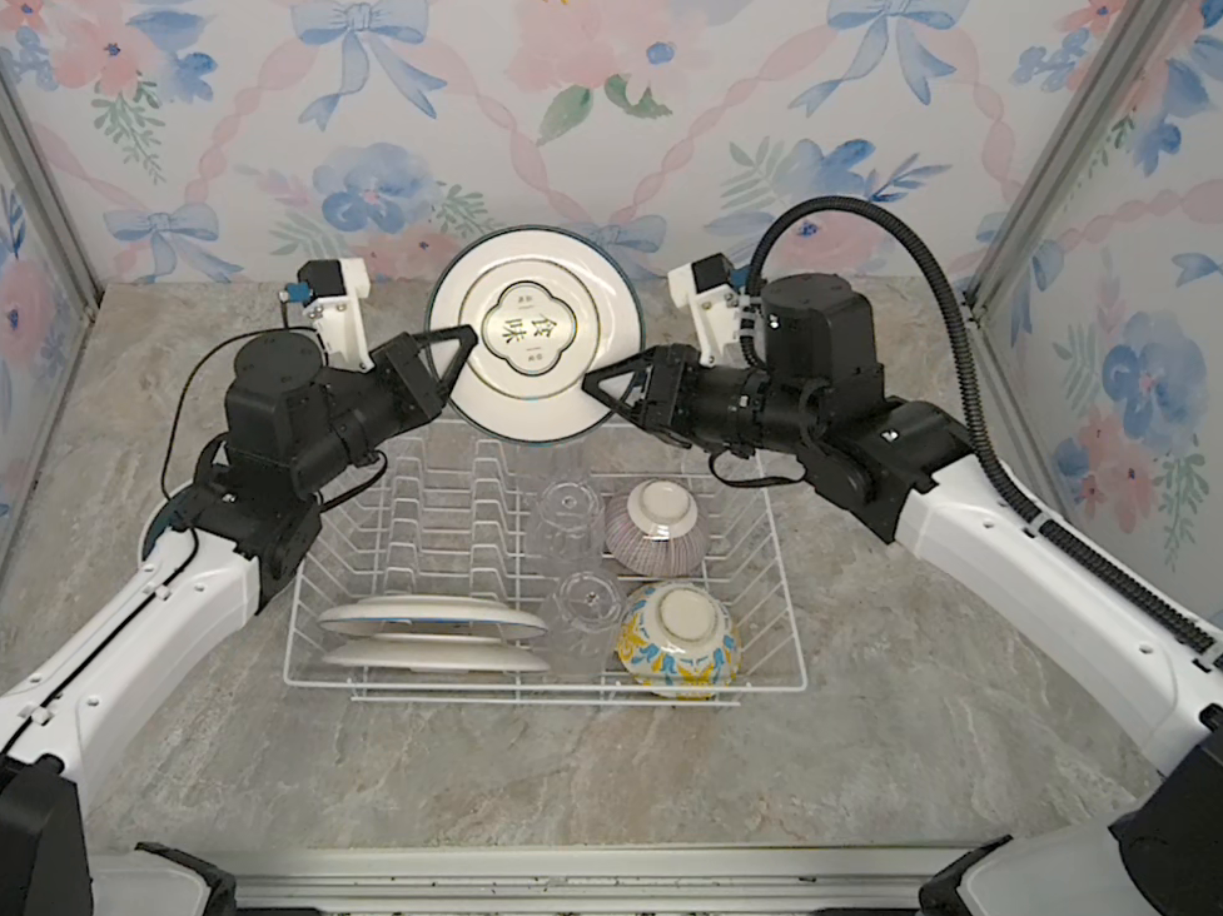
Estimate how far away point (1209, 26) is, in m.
0.883
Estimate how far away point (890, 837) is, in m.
0.821
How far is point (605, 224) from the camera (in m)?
1.181
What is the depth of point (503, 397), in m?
0.760
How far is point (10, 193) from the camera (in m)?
1.082
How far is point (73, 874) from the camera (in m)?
0.440
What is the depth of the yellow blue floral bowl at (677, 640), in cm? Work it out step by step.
Opposite edges: (677, 581), (677, 698)
Real size ≈ 10.6 cm
Size in the image = 698 − 581 = 117 px
Focal length ≈ 930 px
Distance = focal length × real size / size in the image = 930 × 10.6 / 117 = 84.3 cm
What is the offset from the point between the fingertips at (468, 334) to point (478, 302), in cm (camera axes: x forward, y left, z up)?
-0.3, -0.8, 2.6
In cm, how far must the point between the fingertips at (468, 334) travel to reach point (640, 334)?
14.0
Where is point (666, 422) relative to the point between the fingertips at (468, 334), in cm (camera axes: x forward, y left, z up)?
-10.3, -14.2, -6.9
